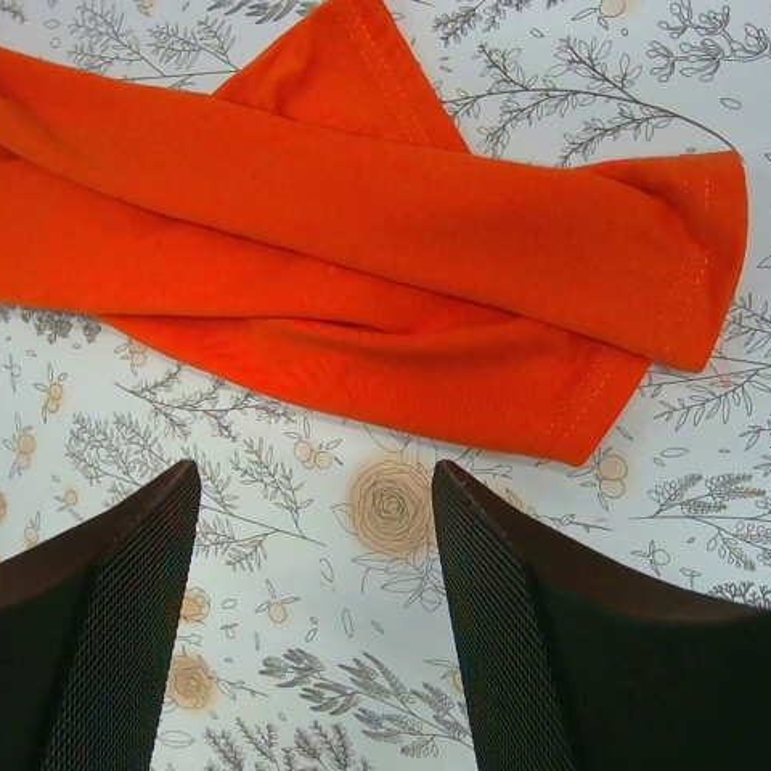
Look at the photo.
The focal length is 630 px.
The distance separating the orange cloth at (296, 232) from the fingertips is 14.4 centimeters.
